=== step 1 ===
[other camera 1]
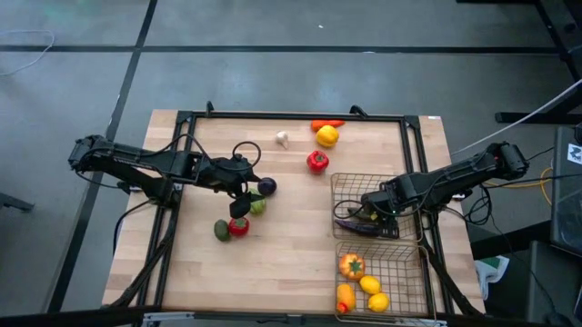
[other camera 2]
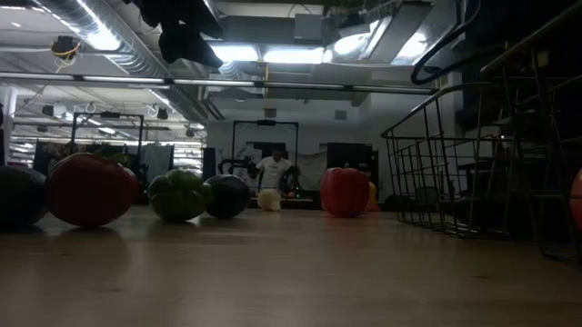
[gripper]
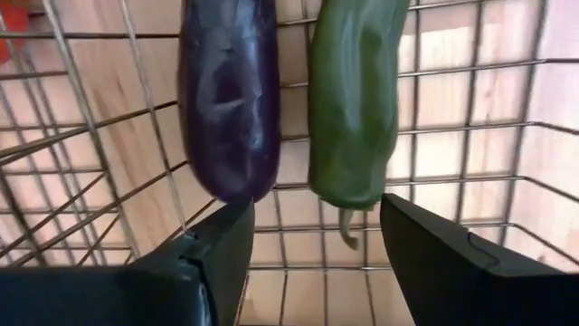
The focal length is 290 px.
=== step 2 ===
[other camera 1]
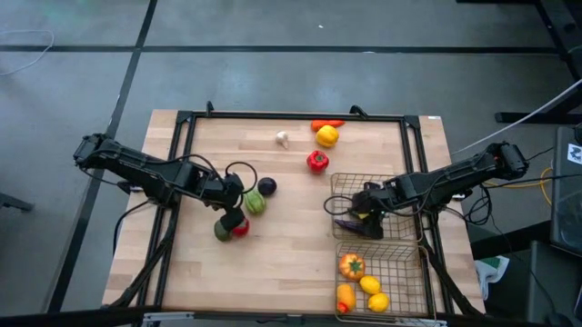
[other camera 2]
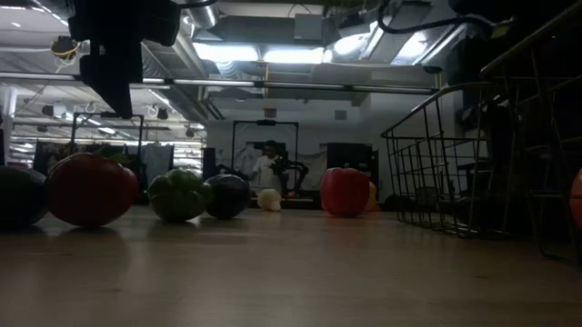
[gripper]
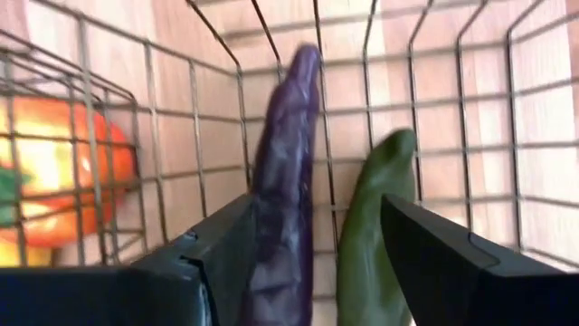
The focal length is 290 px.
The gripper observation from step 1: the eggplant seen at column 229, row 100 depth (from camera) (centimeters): 11.4
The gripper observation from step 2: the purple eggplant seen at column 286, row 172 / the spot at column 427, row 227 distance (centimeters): 8.0
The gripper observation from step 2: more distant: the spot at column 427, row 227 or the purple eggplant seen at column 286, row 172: purple eggplant seen at column 286, row 172
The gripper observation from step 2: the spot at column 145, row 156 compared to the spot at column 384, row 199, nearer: spot at column 384, row 199
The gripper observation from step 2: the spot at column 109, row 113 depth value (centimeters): 19.5
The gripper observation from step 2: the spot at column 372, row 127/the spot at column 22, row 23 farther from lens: spot at column 22, row 23
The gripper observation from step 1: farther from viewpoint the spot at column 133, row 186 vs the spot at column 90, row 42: spot at column 133, row 186
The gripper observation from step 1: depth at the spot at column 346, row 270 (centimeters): 18.5
